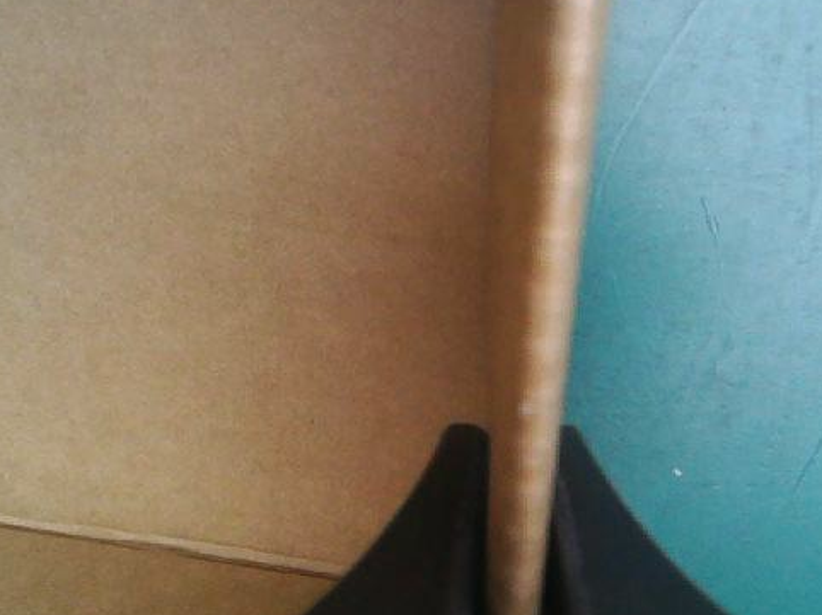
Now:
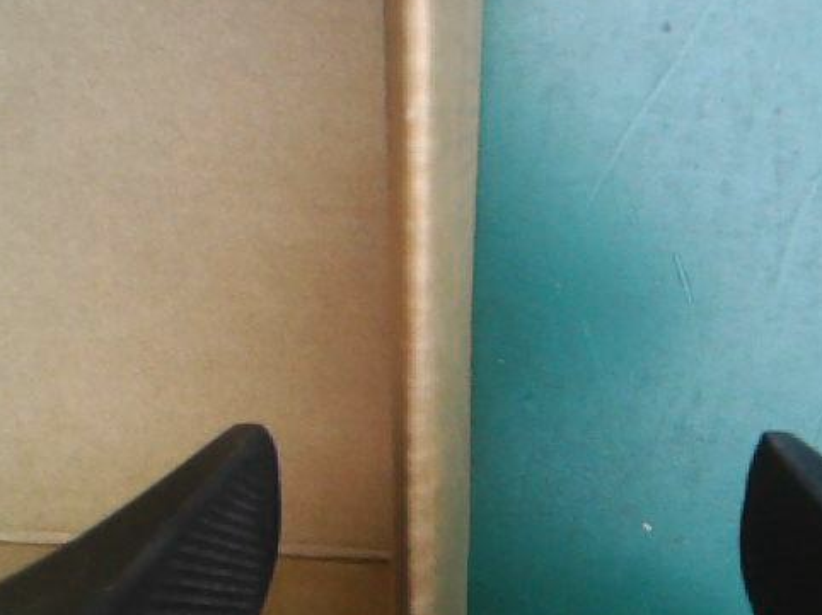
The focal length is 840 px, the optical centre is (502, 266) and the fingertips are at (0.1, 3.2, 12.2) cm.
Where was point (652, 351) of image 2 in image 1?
[680, 297]
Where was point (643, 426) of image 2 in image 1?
[672, 372]
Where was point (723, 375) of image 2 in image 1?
[753, 320]
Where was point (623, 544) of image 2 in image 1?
[652, 489]
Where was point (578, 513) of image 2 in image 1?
[607, 459]
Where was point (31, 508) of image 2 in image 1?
[85, 505]
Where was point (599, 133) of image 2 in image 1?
[624, 77]
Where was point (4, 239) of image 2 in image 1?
[54, 242]
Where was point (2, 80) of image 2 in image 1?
[51, 75]
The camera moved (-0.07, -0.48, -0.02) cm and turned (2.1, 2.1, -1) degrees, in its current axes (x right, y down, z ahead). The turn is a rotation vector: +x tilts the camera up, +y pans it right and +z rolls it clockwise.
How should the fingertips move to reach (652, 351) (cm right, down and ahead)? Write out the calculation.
Match in image 1: (680, 297)
Lens distortion: small
Corrected for the turn = (680, 297) rotated by (-2.1, -2.1, 1) degrees = (648, 330)
Disparity in y = 330 - 351 = -21 px
Pixels from centre = 330 - 266 = 64 px
Depth = (focal length * move down - pixels from centre * move ahead) / disparity = (840 * (-0.48) - 64 * (-0.02)) / (-21) = (-403.2 - (-1.28)) / (-21) = -401.92 / (-21) = 19.1 cm
Right of the camera = (x - centre x) * depth / focal length = (652 - 502) * 19.1 / 840 = 3.4 cm
Down from the camera = (y - centre y) * depth / focal length = (351 - 266) * 19.1 / 840 = 1.9 cm
Offset = (right, down, depth) - fingertips = (3.4, 1.9, 19.1) - (0.1, 3.2, 12.2) = (3.3, -1.3, 6.9) cm
If I closed now, would that point be between the fingertips? no
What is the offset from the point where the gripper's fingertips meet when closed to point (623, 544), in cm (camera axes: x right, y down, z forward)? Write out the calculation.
Match in image 1: (652, 489)
Lens distortion: small, but there's too little parallax to triangulate reliably
Depth ~ 20.8 cm
Right of the camera = (x - centre x) * depth / focal length = (623 - 502) * 20.8 / 840 = 3.0 cm
Down from the camera = (y - centre y) * depth / focal length = (544 - 266) * 20.8 / 840 = 6.9 cm
Offset = (right, down, depth) - fingertips = (3.0, 6.9, 20.8) - (0.1, 3.2, 12.2) = (2.9, 3.7, 8.6) cm
If I closed now, would that point be between the fingertips? no
